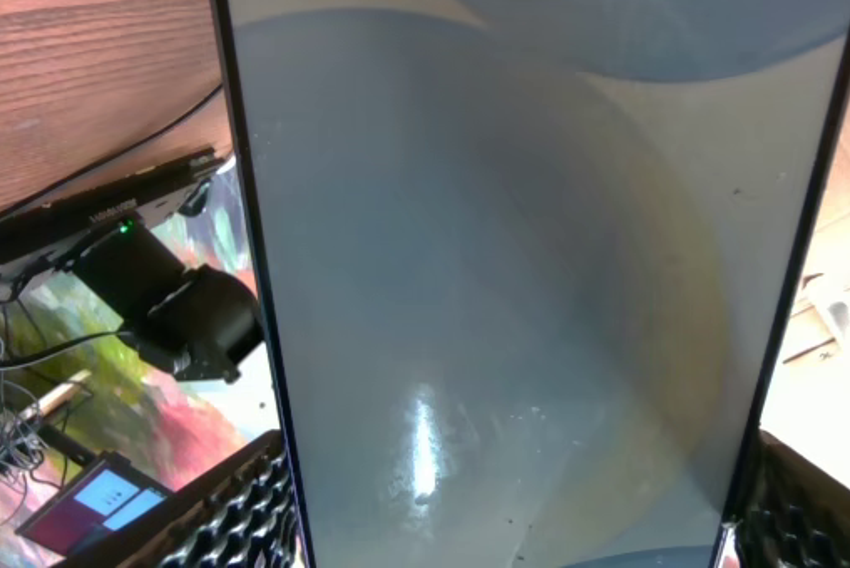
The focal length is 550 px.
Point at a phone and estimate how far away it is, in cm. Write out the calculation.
Pixel: (537, 133)
Opposite edges: (255, 266), (800, 266)
Span in pixels = 800 - 255 = 545 px
Physical span: about 7.7 cm
Depth = focal length * physical span / span in pixels = 550 * 7.7 / 545 = 7.8 cm
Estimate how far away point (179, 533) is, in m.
0.061
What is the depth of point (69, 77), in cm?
28.5
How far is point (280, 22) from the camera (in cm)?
6.5
